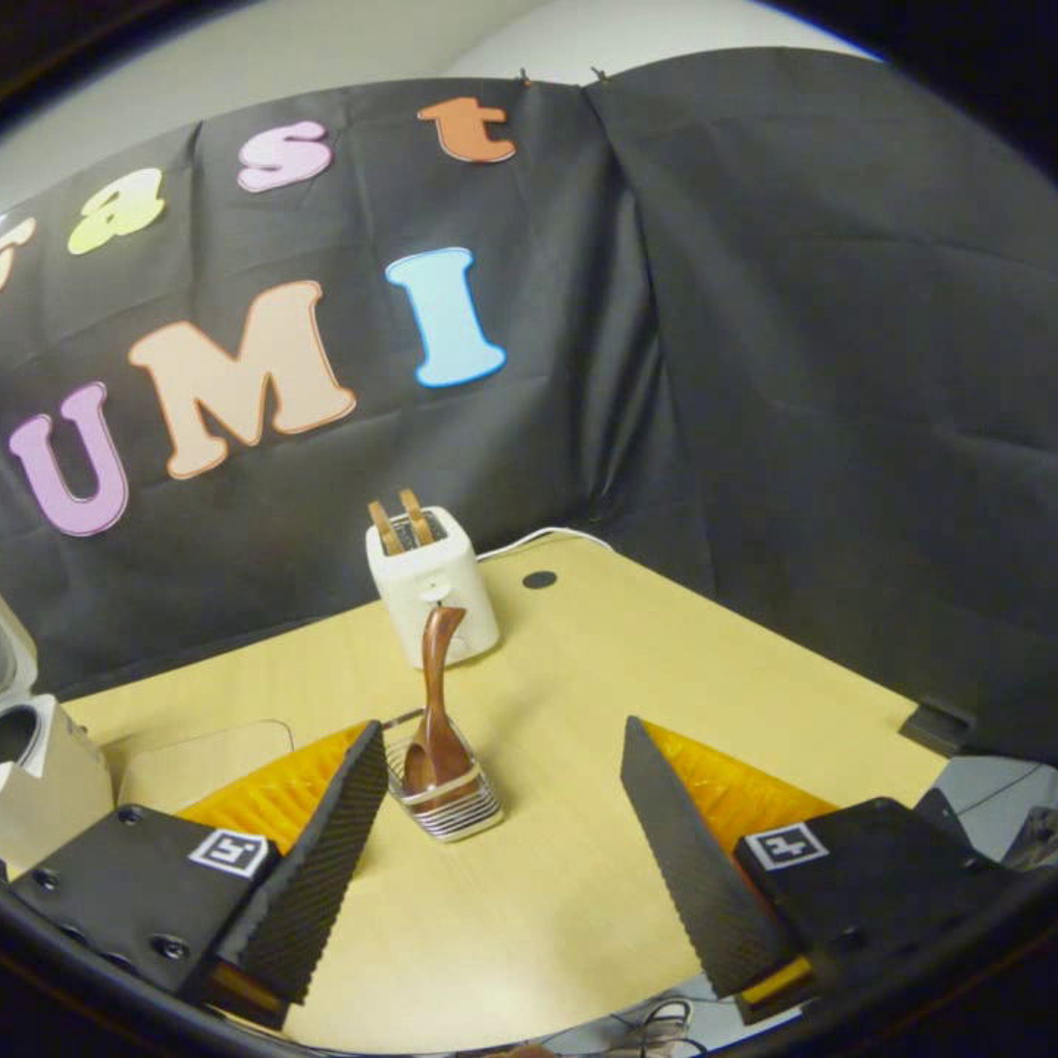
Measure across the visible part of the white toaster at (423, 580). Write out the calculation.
Actual size ≈ 12.0 cm
Edges: (381, 596), (476, 562)
Size in the image = √((476 − 381)² + (596 − 562)²) = 101 px
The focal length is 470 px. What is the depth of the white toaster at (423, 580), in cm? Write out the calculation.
Distance = focal length × actual size / size in the image = 470 × 12.0 / 101 = 55.8 cm
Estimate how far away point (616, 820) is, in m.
0.323
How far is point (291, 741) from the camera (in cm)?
48.3
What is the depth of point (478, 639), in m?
0.574
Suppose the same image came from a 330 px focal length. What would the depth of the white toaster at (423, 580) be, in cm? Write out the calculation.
Distance = focal length × actual size / size in the image = 330 × 12.0 / 101 = 39.2 cm
